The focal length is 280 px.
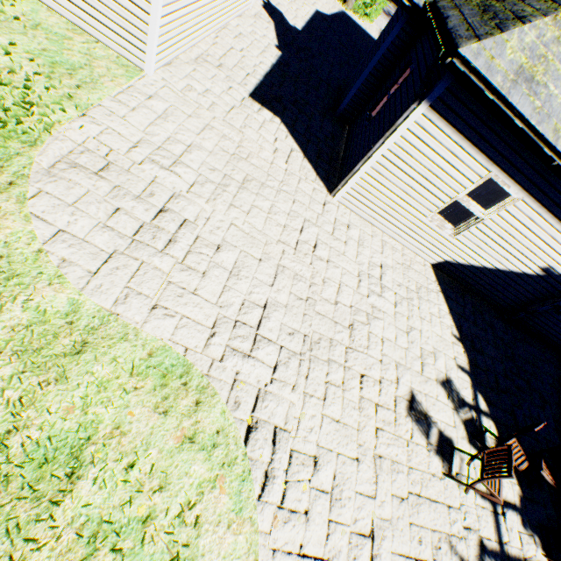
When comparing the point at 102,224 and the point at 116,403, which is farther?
the point at 102,224

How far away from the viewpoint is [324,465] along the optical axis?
4.00 meters

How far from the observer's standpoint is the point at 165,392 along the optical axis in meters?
3.45

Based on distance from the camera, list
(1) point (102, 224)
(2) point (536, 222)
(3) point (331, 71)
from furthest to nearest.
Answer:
(3) point (331, 71) > (2) point (536, 222) > (1) point (102, 224)

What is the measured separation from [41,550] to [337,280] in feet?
17.3

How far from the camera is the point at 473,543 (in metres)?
4.61

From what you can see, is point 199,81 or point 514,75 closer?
point 514,75

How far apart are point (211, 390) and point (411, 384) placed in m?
4.00

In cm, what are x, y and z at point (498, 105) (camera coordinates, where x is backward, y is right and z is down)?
(-454, 352, -283)

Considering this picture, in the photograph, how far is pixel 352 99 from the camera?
891 centimetres

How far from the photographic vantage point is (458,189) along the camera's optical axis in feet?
20.4

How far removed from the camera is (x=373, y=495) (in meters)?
4.15

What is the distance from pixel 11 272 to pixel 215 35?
8.41 metres

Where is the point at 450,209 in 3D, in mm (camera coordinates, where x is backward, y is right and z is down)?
(-6965, 4233, -1774)

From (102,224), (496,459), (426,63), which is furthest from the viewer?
(426,63)

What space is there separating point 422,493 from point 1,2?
35.9 ft

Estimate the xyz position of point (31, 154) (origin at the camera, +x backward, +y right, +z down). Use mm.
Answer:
(-3963, -3511, -1777)

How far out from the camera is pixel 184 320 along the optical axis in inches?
156

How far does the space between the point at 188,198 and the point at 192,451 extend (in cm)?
387

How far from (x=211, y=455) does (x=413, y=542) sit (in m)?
3.36

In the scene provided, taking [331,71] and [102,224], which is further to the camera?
[331,71]

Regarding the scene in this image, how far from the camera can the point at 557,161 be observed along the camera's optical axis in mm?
5172

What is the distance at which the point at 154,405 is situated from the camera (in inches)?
131
